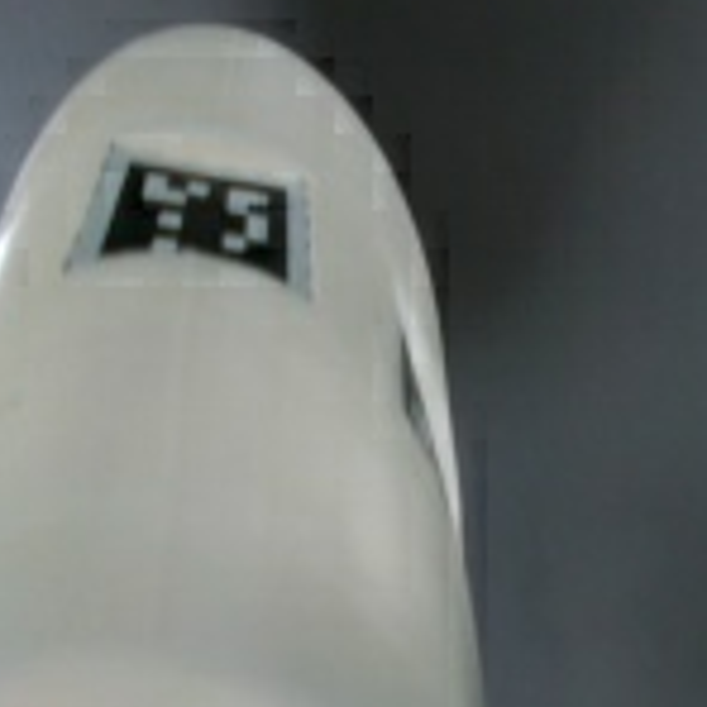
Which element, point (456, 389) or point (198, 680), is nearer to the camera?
point (198, 680)

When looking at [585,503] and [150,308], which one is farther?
[585,503]

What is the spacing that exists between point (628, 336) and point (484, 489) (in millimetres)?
44

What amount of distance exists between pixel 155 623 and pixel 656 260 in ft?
0.480

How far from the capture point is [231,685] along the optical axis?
3.04 inches

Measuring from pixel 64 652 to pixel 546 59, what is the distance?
136 mm

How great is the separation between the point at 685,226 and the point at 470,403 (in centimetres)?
5.9

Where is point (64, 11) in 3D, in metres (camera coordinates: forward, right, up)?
(0.188, -0.068, 0.045)

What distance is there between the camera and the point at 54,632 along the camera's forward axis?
7.7 cm

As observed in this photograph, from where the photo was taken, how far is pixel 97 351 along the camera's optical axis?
0.314 feet

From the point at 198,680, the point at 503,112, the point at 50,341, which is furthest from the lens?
the point at 503,112

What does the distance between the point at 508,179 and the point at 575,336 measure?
30mm

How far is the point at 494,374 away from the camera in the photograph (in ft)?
0.638

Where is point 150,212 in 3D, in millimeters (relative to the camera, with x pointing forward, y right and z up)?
(113, -29, 11)

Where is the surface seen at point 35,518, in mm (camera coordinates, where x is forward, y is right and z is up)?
(84, -34, -10)

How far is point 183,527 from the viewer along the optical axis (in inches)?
3.29

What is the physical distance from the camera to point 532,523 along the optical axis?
0.202 metres

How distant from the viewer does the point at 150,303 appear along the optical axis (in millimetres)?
100

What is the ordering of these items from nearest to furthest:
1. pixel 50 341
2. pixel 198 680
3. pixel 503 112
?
pixel 198 680 → pixel 50 341 → pixel 503 112

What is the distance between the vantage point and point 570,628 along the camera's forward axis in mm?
206

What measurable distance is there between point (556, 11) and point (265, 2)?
68 millimetres

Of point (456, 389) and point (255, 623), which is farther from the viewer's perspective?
point (456, 389)

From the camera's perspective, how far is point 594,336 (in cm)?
19.0
